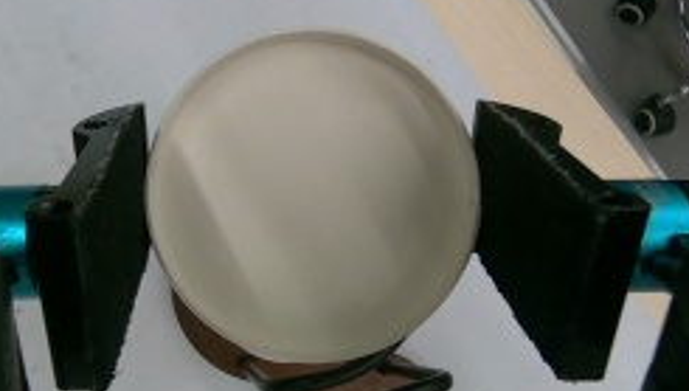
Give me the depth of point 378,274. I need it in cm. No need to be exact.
10 cm

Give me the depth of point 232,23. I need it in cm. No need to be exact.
37 cm

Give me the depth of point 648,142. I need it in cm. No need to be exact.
116 cm

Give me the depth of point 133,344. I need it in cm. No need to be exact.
32 cm

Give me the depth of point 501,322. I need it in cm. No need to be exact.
36 cm

